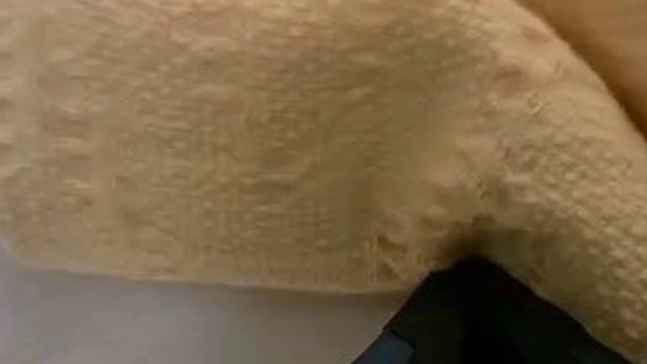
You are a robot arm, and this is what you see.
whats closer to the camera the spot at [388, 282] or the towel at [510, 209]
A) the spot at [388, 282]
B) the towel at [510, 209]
B)
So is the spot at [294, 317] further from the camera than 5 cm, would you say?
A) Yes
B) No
A)
